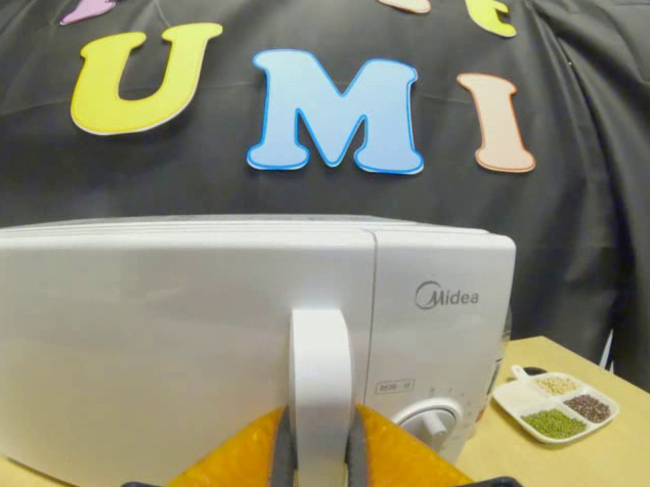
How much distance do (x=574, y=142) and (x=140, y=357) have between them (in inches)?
40.71

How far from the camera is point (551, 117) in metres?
0.688

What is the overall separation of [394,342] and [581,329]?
2.707ft

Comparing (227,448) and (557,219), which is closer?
(227,448)

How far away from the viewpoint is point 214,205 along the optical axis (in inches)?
22.68

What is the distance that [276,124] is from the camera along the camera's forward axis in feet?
1.985

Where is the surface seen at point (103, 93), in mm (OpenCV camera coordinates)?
(-473, -380, 519)

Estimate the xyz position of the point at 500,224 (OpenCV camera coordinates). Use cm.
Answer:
(39.0, -5.3, 65.7)

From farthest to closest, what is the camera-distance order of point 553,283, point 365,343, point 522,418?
point 553,283, point 522,418, point 365,343

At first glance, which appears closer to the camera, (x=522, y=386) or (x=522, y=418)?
(x=522, y=418)

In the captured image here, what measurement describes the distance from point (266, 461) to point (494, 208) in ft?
2.362

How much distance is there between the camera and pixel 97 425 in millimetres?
132

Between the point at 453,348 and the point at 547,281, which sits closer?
the point at 453,348

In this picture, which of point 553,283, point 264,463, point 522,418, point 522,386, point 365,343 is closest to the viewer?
point 264,463

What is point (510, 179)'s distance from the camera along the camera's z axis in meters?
0.667

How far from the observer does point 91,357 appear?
12.8 centimetres

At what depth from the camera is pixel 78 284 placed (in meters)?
0.124

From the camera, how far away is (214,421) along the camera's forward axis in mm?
135

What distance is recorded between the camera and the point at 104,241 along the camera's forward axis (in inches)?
4.93

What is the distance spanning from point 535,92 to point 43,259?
42.13 inches

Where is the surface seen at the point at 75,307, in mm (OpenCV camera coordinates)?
(-124, 34, 125)

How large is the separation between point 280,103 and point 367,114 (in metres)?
0.183

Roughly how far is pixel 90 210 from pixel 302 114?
474 millimetres
